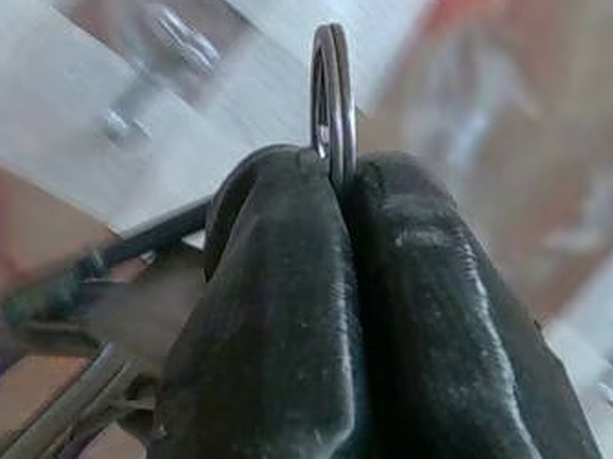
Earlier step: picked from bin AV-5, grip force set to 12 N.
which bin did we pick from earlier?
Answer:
The pick was from bin AV-5.
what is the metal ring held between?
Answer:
The two gripper fingers
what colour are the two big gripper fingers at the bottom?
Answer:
Black
Depth reading at point (377, 245)? I need it in inches. Format: JSON
Answer:
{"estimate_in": 2.9}
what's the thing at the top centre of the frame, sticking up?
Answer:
A metal split ring
Depth to the spot @ (162, 54), please. I need it in inches. Format: JSON
Answer:
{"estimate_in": 6.1}
